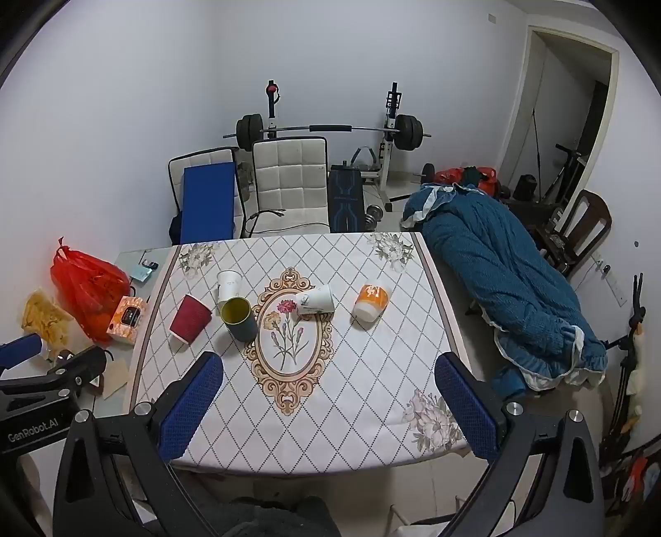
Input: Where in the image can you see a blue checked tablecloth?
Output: This photo doesn't show any blue checked tablecloth.
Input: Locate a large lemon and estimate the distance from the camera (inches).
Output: I can't spot any large lemon.
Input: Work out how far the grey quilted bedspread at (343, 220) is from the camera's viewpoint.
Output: I can't answer that: there isn't a grey quilted bedspread in the photo.
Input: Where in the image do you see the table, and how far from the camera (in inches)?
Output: (351, 413), 19.6 in
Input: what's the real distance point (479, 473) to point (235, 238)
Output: roughly 71.7 in
